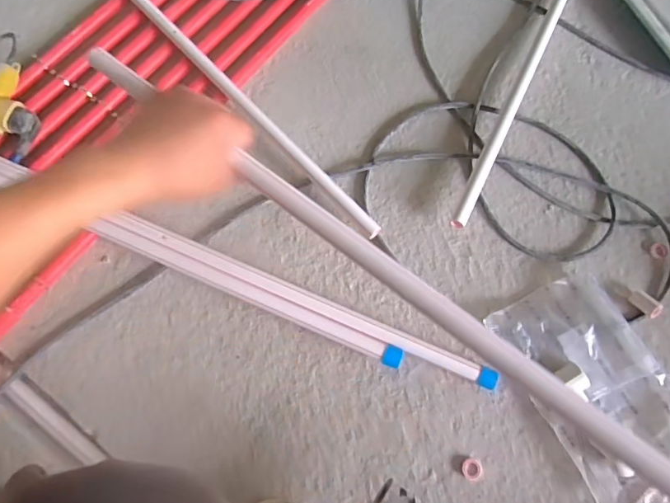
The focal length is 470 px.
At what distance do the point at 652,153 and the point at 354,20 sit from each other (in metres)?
0.494

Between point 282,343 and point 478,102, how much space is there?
0.428 m

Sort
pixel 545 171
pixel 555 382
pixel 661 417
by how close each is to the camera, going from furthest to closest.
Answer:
1. pixel 545 171
2. pixel 661 417
3. pixel 555 382

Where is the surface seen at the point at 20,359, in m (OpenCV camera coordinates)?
(-0.372, 0.123, 0.608)

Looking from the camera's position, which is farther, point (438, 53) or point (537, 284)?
point (438, 53)

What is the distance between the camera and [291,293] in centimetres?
60.0

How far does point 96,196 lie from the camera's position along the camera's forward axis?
14.08 inches

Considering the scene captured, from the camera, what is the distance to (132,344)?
0.605 metres

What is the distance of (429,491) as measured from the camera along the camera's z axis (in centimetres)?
54.4

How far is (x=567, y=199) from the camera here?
619 mm

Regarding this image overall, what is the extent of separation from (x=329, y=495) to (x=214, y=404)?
0.540 ft

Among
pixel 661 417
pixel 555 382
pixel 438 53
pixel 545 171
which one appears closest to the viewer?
pixel 555 382

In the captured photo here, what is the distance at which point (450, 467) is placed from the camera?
54.9cm

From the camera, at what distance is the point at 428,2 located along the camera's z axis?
0.721 metres

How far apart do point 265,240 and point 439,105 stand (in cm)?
31.8

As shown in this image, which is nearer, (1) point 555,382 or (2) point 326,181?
(1) point 555,382

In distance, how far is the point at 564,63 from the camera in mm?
676

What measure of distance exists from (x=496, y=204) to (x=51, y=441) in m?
0.607

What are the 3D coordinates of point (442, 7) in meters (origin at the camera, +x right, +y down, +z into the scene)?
(0.177, -0.400, 0.718)

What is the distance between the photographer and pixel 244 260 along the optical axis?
24.58 inches

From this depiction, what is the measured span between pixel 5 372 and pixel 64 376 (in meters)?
0.071

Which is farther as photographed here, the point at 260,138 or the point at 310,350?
the point at 260,138

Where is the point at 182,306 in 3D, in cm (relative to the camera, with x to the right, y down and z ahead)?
(-18.8, 6.5, 61.5)
